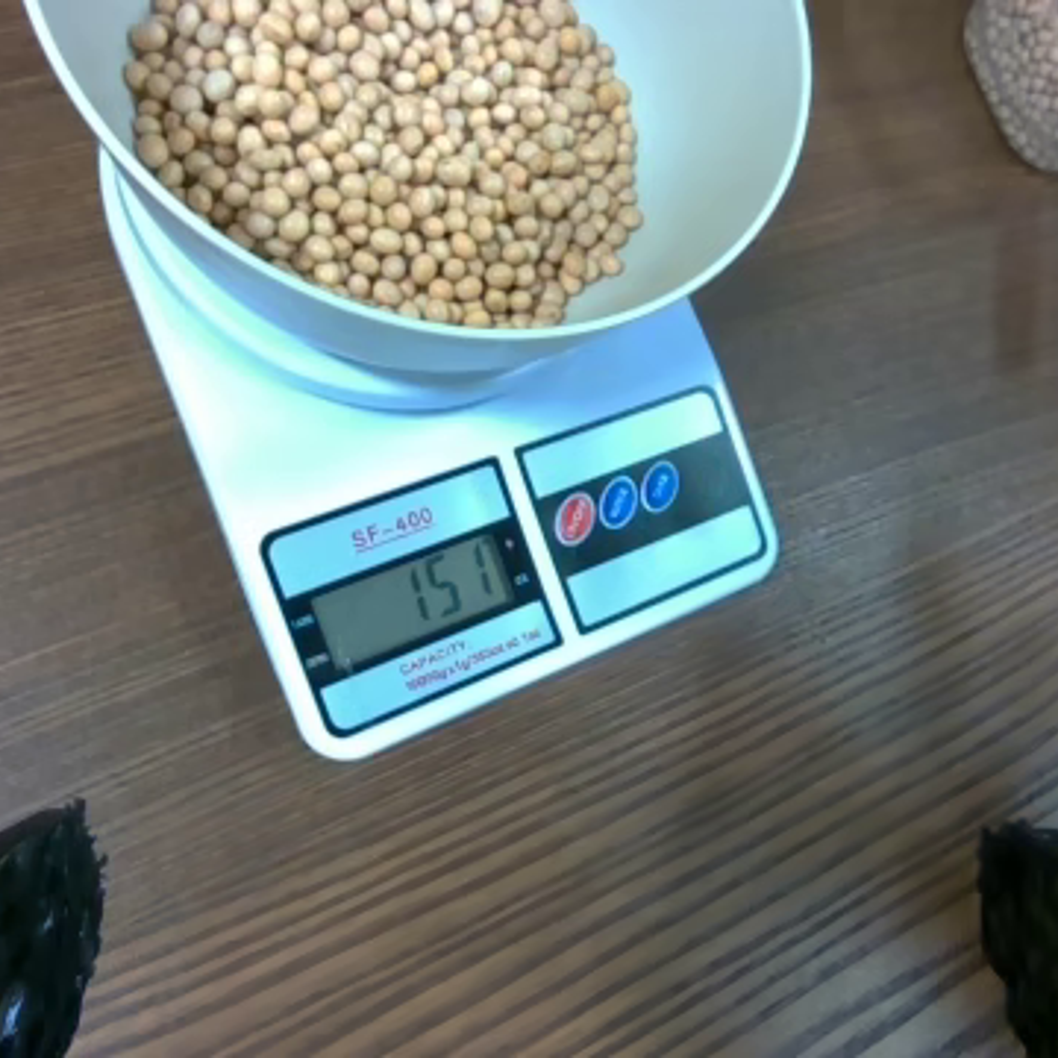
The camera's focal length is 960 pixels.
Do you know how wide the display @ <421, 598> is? 2.0 centimeters
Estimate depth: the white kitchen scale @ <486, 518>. 26.3 centimeters
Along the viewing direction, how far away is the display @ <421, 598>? 25.5 centimeters
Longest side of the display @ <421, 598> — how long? 5.1 centimeters
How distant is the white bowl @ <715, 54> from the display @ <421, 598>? 16.2 centimeters
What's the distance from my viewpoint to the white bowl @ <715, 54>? 24.8 centimeters
